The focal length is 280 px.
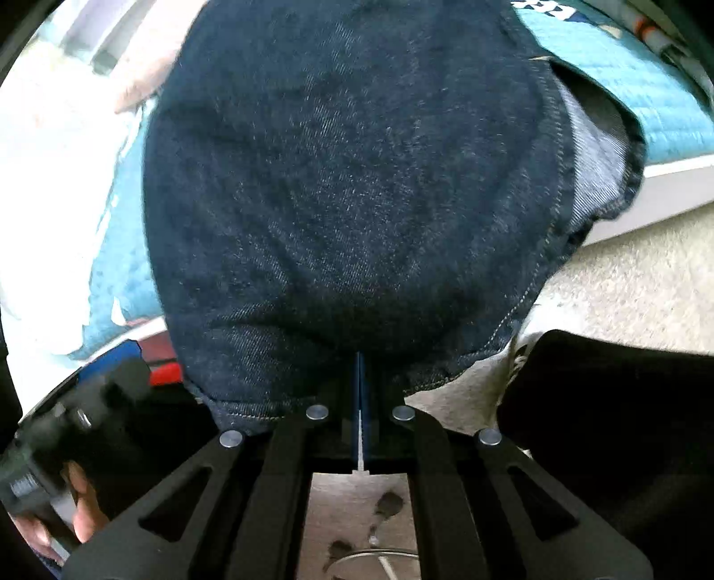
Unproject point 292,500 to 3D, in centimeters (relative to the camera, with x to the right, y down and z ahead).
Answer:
(-1.3, 4.4, 4.4)

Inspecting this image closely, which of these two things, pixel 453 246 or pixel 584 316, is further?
pixel 584 316

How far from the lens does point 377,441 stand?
0.222ft

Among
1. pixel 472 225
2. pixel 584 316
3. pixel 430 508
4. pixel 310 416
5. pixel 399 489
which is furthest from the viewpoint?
pixel 399 489

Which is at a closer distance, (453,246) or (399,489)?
(453,246)

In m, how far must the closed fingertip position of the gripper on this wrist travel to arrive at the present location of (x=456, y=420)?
0.42

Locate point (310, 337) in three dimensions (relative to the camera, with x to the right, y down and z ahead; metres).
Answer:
(-0.019, 0.018, 0.108)

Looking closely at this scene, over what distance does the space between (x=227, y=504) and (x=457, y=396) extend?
19.09 inches

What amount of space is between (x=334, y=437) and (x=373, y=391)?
0.075ft

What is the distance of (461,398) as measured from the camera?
0.45m

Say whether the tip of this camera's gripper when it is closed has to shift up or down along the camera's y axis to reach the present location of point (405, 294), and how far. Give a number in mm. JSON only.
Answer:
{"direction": "up", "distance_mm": 35}

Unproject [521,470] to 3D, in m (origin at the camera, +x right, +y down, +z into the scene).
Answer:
(0.041, 0.045, 0.049)

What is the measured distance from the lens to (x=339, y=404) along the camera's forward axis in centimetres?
8.1

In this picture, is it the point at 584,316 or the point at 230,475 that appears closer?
the point at 230,475

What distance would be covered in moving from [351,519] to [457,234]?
656mm

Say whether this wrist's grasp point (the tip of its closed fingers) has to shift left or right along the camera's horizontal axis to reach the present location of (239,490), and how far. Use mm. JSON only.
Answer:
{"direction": "left", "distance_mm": 30}

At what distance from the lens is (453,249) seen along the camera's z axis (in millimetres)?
109

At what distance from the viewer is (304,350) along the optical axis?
109 millimetres

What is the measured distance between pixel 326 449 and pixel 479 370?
17.88 inches

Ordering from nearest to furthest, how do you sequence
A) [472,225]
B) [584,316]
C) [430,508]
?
[430,508], [472,225], [584,316]

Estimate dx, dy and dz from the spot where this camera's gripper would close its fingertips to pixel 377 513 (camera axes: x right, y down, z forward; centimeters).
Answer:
(4.3, 45.1, 32.7)

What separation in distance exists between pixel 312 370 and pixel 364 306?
1.34 inches

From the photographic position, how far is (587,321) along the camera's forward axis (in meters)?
0.37

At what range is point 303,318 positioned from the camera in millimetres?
106

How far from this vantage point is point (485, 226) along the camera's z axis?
0.11 m

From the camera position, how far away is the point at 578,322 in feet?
1.23
